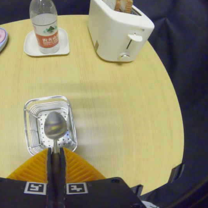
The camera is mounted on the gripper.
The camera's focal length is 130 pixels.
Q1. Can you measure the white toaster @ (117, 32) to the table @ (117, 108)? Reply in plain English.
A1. Estimated: 20.6 cm.

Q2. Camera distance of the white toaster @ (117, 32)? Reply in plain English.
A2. Somewhere near 23.4 cm.

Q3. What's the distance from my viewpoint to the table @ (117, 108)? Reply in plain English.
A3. It's roughly 32.0 cm from the lens.

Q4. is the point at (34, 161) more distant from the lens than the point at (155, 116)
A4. No

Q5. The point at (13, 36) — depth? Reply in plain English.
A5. Looks like 30.0 cm.

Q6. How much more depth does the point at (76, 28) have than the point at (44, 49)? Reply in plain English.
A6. The point at (76, 28) sits 9.3 cm further back.

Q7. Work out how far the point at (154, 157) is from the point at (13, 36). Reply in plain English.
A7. They're about 65.3 cm apart.

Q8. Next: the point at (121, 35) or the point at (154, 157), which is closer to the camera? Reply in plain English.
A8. The point at (121, 35) is nearer the lens.

